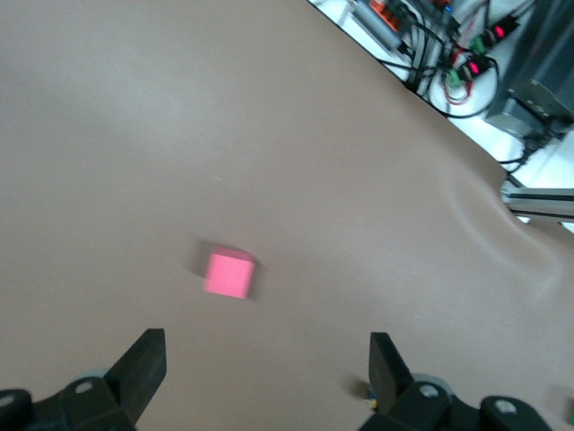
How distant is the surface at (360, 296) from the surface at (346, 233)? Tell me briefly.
~116 mm

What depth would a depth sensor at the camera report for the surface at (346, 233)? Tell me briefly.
Around 602 mm.

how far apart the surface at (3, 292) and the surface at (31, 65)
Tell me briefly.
My estimate is 357 mm.

